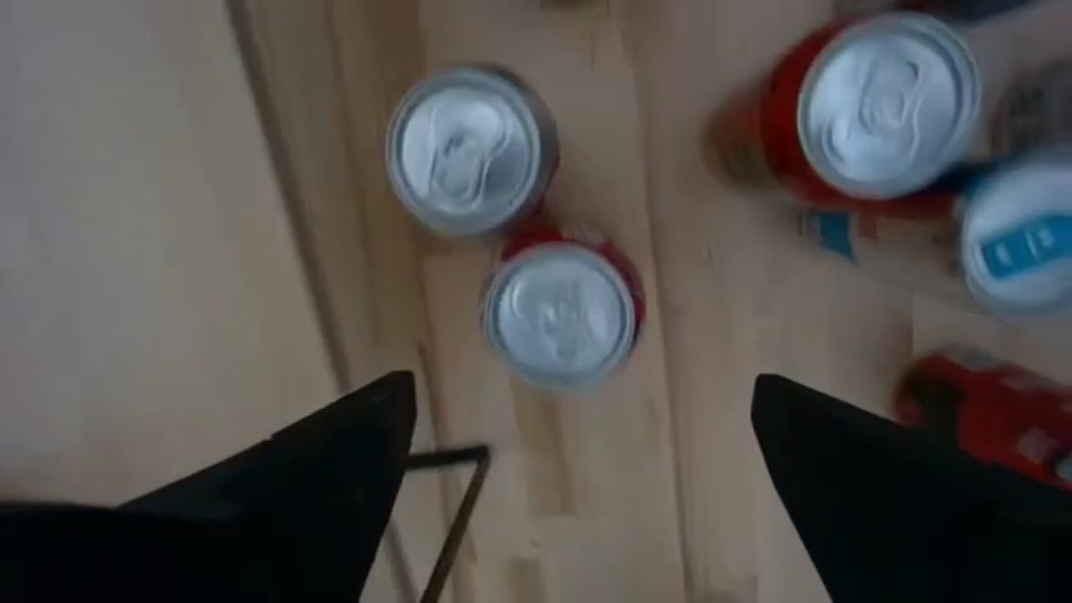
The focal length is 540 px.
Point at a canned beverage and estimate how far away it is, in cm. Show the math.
Location: (471, 133)
Opposite edges: (387, 151), (556, 151)
Size in pixels = 556 - 387 = 169 px
True size ~ 5.9 cm
Depth = focal length * true size / size in pixels = 540 * 5.9 / 169 = 18.9 cm
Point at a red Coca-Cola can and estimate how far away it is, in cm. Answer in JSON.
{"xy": [850, 128], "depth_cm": 17.0}
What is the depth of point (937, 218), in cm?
17.8
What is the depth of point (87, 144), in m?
0.172
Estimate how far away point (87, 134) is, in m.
0.172
